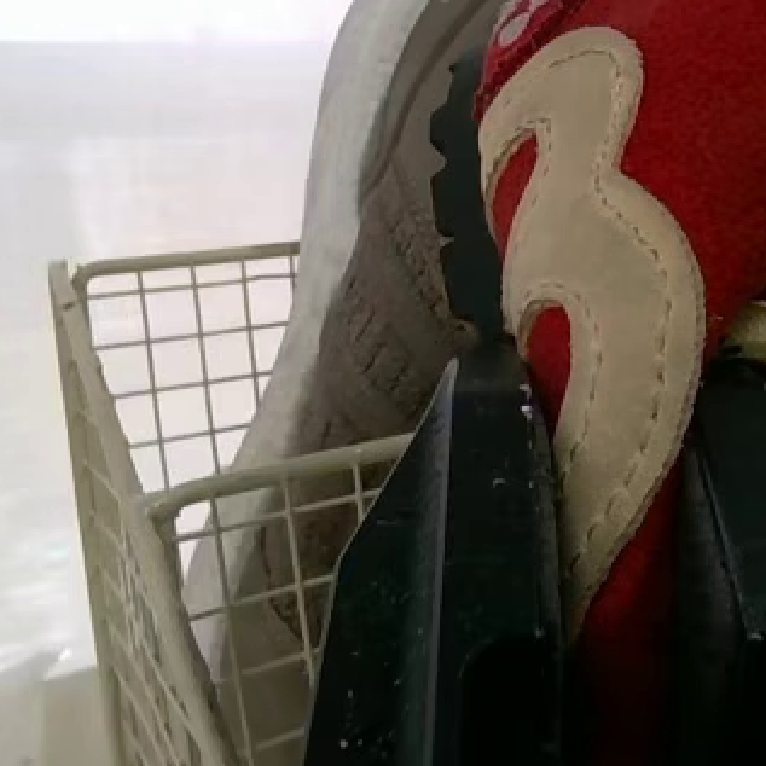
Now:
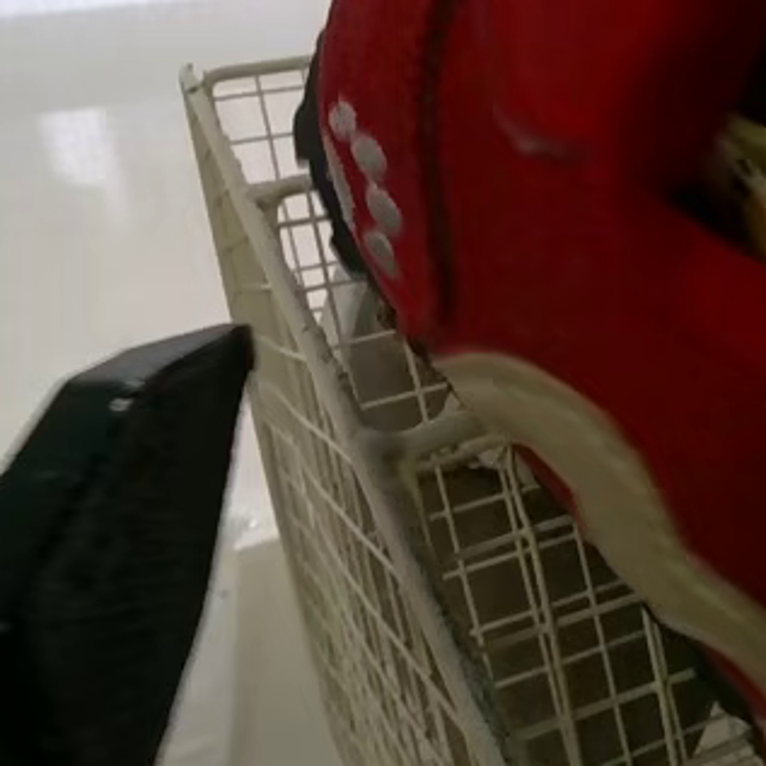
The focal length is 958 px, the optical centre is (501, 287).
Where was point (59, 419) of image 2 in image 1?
on the gripper
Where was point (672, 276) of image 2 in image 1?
moved
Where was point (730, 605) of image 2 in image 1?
on the gripper
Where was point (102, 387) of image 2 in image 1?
on the gripper
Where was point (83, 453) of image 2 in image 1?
on the gripper
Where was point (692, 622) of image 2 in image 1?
on the gripper
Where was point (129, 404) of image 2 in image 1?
on the gripper
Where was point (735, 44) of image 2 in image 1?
on the gripper
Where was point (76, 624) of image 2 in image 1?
on the gripper
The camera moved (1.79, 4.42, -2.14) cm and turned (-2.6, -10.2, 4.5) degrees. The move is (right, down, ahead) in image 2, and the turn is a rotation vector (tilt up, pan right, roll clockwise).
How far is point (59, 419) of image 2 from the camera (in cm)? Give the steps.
In image 1: it moves with the camera, so can't triangulate
Depth: about 7.3 cm
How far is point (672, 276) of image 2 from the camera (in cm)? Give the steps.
In image 1: it moved, so can't triangulate
Depth: about 6.8 cm
